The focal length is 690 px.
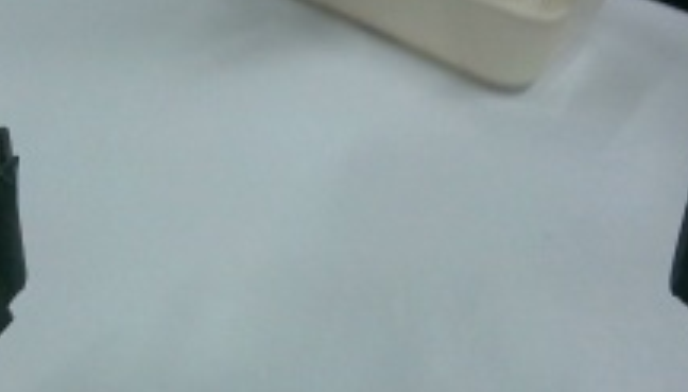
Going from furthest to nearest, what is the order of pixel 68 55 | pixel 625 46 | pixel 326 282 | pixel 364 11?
pixel 625 46
pixel 364 11
pixel 68 55
pixel 326 282

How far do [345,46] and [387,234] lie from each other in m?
0.15

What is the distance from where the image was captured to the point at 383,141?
34.1cm

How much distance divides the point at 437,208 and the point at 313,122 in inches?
3.02

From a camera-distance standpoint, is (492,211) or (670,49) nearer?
(492,211)

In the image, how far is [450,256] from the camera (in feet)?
0.96

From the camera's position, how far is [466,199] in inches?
12.61

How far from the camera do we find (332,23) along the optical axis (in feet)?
1.38

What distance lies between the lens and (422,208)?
31.1 cm

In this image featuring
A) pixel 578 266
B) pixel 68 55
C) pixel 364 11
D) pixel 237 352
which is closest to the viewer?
pixel 237 352

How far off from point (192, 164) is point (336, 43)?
14.0 cm

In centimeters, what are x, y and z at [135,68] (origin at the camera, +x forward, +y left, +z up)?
(35.0, 10.9, 6.7)

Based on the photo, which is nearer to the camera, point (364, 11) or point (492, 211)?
point (492, 211)

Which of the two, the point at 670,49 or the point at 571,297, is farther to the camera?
the point at 670,49

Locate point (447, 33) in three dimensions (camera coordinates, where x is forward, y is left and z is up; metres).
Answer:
(0.384, -0.057, 0.090)

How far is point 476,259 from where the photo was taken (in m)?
0.29

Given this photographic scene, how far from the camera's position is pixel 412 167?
1.087 ft

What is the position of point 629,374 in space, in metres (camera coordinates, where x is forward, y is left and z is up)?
(0.266, -0.102, -0.064)

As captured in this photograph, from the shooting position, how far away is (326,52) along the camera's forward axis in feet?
1.29

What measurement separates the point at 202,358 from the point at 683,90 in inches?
13.32

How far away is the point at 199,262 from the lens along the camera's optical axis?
0.868ft

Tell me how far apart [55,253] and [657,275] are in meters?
0.25

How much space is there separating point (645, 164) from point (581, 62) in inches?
3.79
